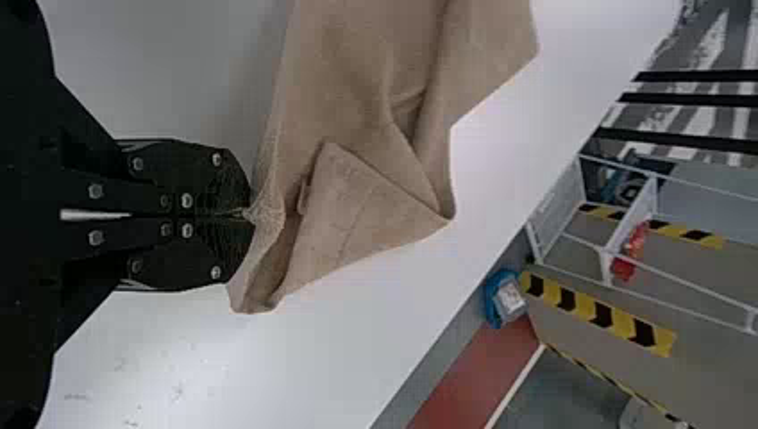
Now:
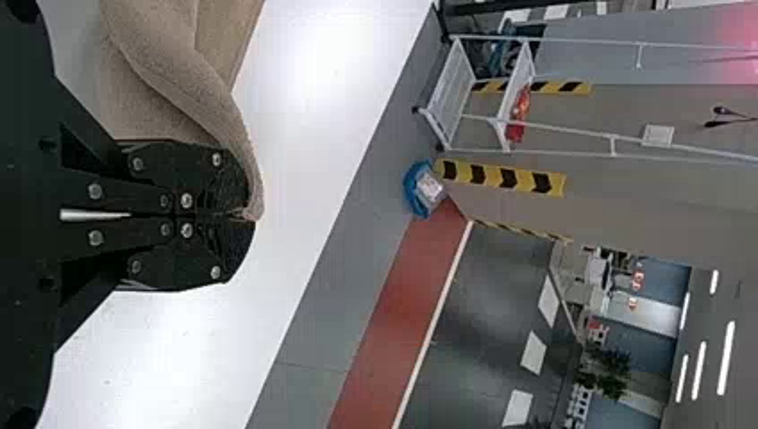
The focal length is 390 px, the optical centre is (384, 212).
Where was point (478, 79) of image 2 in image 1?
[588, 201]
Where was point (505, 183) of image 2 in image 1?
[597, 319]
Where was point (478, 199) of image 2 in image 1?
[560, 326]
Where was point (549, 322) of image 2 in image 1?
out of view
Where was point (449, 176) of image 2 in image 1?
[534, 292]
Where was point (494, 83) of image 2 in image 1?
[604, 209]
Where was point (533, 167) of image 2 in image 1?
[635, 312]
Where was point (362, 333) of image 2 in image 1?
out of view
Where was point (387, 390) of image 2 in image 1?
out of view
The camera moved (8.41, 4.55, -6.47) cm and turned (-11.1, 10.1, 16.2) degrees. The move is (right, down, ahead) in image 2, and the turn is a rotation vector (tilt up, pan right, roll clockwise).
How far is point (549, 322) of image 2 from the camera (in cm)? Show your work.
Match in image 1: out of view, so can't triangulate
Depth by eye ≈ 697.5 cm
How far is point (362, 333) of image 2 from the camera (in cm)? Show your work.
Match in image 1: out of view, so can't triangulate
Depth by eye ≈ 219.3 cm
